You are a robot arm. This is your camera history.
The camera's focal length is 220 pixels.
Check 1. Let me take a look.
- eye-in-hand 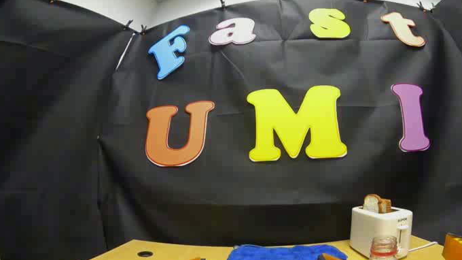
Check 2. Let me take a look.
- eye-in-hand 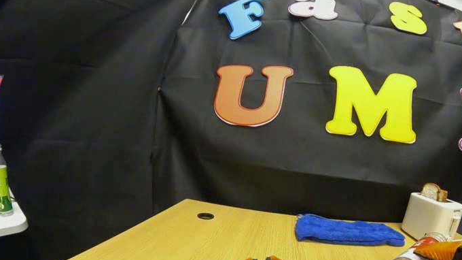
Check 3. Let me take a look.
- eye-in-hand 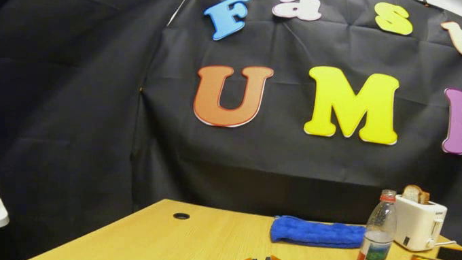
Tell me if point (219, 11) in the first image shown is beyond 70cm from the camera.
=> Yes
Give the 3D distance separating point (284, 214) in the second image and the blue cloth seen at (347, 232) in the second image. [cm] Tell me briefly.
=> About 25.2cm apart.
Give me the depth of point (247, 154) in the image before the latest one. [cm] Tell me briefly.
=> Somewhere near 76.6cm.
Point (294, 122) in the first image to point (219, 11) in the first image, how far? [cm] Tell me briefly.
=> ~89.0cm
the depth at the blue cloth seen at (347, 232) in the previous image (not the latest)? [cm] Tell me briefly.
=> Looks like 46.7cm.
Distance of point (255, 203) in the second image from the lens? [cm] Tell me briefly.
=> About 73.4cm.
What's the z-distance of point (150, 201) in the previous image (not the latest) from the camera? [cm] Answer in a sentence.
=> The camera is 83.0cm from point (150, 201) in the previous image (not the latest).
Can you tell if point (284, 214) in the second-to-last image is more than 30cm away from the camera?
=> Yes
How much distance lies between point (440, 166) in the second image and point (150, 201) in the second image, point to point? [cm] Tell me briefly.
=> 116.3cm
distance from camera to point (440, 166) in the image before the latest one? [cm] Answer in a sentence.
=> It's 49.6cm away.
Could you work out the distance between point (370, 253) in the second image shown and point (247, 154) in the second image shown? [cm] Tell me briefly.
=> approx 54.1cm
